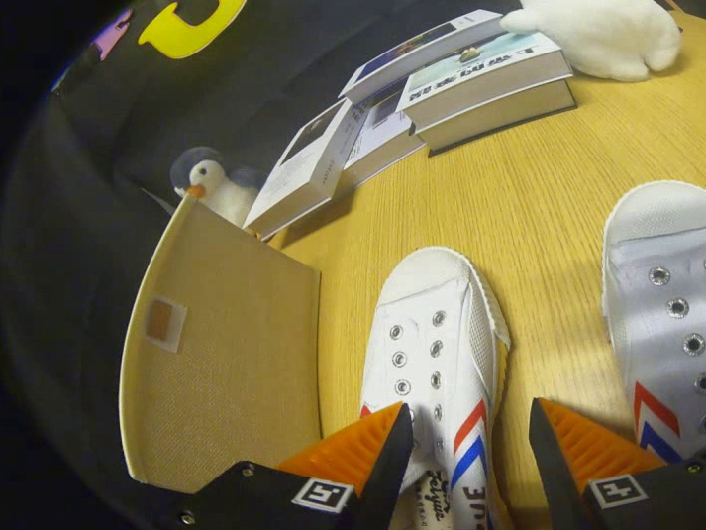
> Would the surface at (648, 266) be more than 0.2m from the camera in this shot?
No
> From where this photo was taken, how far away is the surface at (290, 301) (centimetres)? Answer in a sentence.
The surface at (290, 301) lies at roughly 30.9cm from the camera.
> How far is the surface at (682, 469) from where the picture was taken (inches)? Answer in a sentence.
From the viewpoint of this photo, the surface at (682, 469) is 1.3in away.
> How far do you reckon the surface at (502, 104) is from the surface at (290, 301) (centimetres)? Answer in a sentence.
The surface at (290, 301) lies at a distance from the surface at (502, 104) of about 28.6cm.
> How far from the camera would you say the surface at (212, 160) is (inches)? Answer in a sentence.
From where the picture was taken, the surface at (212, 160) is about 18.7in away.
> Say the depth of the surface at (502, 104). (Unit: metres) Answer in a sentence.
Measured from the camera, the surface at (502, 104) is 0.239m away.
